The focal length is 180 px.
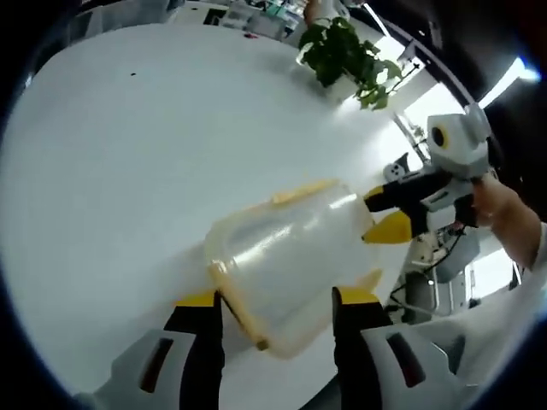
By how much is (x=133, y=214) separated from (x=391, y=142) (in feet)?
3.271

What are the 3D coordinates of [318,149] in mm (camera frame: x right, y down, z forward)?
(78, -108, 335)

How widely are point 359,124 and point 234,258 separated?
659 millimetres

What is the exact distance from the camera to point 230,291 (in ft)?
0.303

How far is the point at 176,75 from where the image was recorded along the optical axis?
9.42 inches

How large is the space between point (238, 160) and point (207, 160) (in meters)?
0.043

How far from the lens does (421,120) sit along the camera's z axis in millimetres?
3320

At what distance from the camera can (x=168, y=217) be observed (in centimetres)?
15.6

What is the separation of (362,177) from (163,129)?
40.1cm

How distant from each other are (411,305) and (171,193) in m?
1.229

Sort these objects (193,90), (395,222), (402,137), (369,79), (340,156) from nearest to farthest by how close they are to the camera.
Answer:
(395,222)
(193,90)
(340,156)
(369,79)
(402,137)

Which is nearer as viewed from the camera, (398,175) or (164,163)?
(164,163)

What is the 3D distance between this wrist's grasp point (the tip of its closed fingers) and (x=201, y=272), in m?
0.076

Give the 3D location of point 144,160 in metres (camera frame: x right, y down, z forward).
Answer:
(-0.153, -0.052, 0.161)

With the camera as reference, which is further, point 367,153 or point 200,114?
point 367,153

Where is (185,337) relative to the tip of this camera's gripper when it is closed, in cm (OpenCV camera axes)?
(-3.3, 0.1, -7.5)

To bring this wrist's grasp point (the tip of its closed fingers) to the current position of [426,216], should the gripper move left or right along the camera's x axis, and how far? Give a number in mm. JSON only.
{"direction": "right", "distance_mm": 139}

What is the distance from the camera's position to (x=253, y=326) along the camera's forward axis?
89mm

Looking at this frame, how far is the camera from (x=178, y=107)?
0.701 ft

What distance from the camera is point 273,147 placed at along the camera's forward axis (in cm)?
27.3

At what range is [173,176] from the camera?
174mm

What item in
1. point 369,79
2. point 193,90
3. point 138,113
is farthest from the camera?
point 369,79

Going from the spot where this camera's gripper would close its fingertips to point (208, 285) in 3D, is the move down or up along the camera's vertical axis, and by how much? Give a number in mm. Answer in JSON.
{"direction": "down", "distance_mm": 24}

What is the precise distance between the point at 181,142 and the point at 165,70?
0.219m

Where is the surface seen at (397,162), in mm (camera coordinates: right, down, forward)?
(408, -147, 510)

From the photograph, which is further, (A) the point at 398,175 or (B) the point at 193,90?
(A) the point at 398,175

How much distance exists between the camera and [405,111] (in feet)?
11.685
